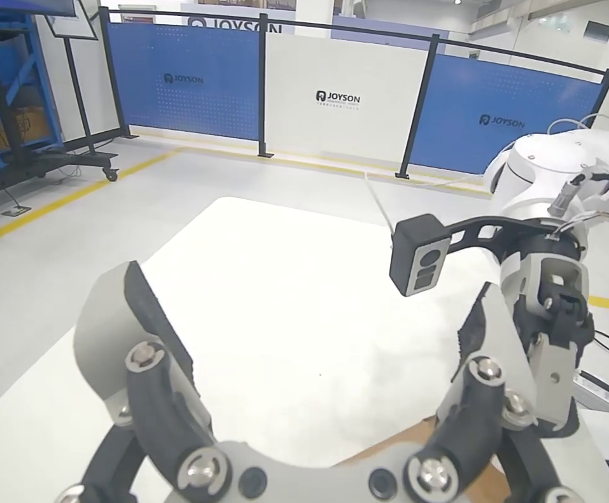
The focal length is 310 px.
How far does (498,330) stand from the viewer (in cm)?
9.0

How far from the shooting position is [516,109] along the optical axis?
250.8cm

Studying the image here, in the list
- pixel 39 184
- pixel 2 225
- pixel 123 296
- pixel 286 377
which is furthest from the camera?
pixel 39 184

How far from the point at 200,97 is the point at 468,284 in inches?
126.95

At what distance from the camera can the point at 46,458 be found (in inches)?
8.92

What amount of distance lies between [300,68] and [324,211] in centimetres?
141.8

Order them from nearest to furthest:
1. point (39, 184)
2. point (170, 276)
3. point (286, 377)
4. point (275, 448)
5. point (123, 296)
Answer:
1. point (123, 296)
2. point (275, 448)
3. point (286, 377)
4. point (170, 276)
5. point (39, 184)

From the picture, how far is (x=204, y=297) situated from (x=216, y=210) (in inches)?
10.74

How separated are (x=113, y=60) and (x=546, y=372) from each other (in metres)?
3.94

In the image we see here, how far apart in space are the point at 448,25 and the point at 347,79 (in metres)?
4.09

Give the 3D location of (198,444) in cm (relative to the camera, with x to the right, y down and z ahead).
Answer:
(-2.4, 4.3, 6.5)

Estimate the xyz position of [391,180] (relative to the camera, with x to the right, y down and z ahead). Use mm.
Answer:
(846, -688, 2951)

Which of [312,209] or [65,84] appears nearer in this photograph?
[312,209]

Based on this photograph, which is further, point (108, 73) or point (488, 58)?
point (108, 73)

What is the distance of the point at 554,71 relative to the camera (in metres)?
2.40

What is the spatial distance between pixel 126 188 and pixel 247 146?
54.01 inches

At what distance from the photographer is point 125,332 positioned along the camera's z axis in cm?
8.5

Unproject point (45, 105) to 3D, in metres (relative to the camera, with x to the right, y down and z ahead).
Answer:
(-2.015, -1.138, 2.392)

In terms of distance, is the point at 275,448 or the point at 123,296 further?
the point at 275,448

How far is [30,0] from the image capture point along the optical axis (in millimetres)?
1643

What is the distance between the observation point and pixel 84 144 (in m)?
2.75

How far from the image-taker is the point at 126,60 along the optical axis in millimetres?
2969

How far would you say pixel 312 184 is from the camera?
2.62 meters
